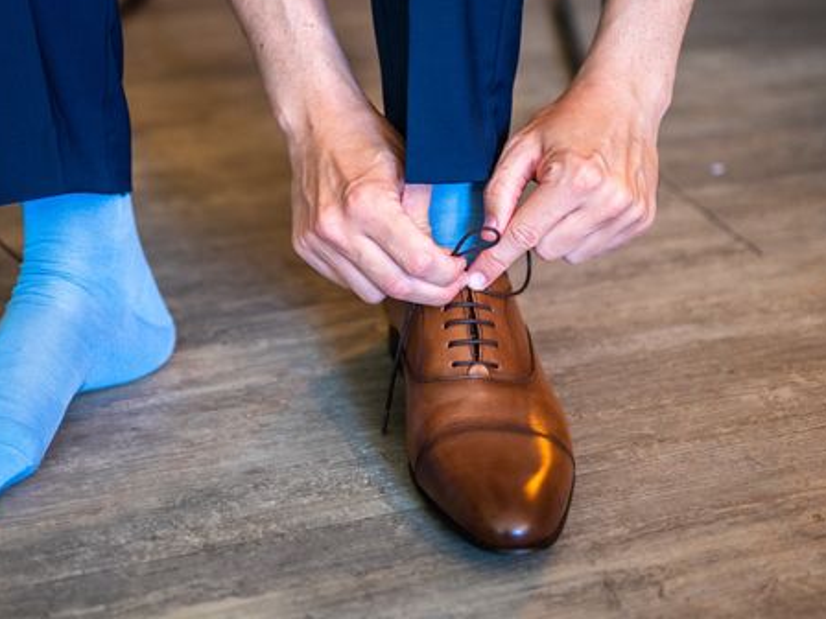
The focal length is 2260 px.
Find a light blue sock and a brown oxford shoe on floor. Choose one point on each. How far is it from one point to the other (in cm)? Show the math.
Light blue sock: pixel (41, 356), depth ≈ 146.2 cm
Brown oxford shoe on floor: pixel (482, 419), depth ≈ 138.0 cm
Gap in the image plane ≈ 28.0 cm
Depth gap = 146.2 − 138.0 = 8.2 cm
Distance = √(gap in the image plane² + depth gap²) = √(28.0² + 8.2²) = 29.2 cm
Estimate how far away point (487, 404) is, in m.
1.39
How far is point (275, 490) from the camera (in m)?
1.41
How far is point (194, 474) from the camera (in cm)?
143.0
